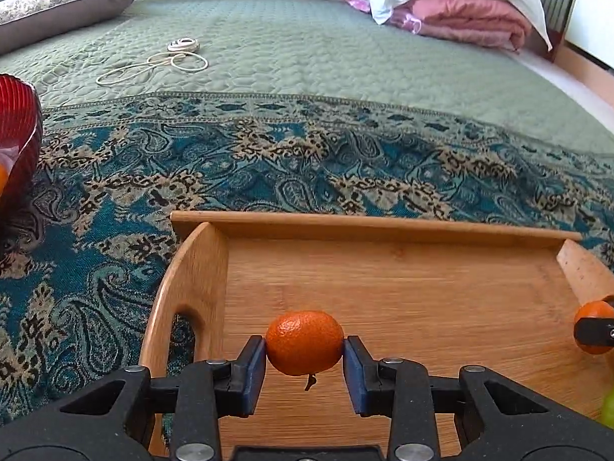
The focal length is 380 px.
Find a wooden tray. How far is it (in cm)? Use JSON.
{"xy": [446, 296], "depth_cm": 25.1}
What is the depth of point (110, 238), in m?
0.255
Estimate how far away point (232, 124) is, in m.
0.386
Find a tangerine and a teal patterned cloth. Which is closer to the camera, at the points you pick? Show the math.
Tangerine: at (304, 341), depth ≈ 14.2 cm
Teal patterned cloth: at (9, 330), depth ≈ 18.9 cm
Depths: 14.2 < 18.9
Closer: tangerine
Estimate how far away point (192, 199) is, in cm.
30.2
